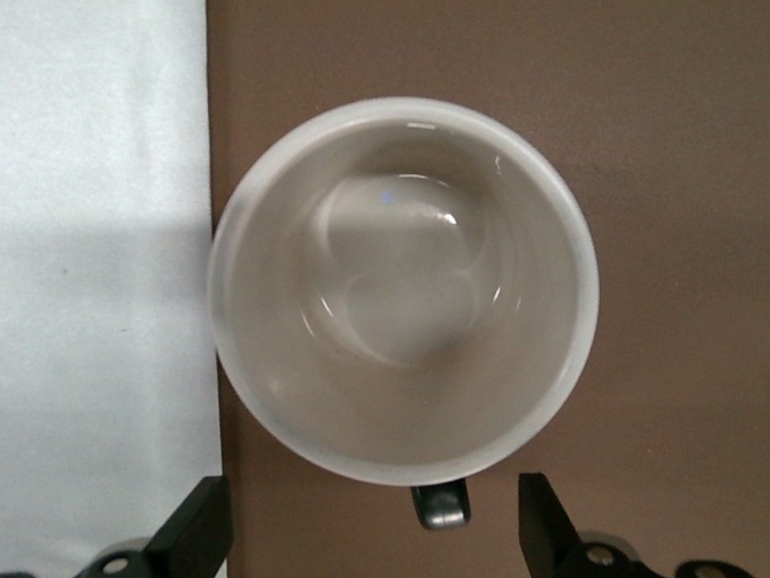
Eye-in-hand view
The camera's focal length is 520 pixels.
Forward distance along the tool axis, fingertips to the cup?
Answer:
5.2 cm.
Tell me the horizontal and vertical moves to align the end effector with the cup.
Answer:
Right by 0.8 cm; up by 5.5 cm.
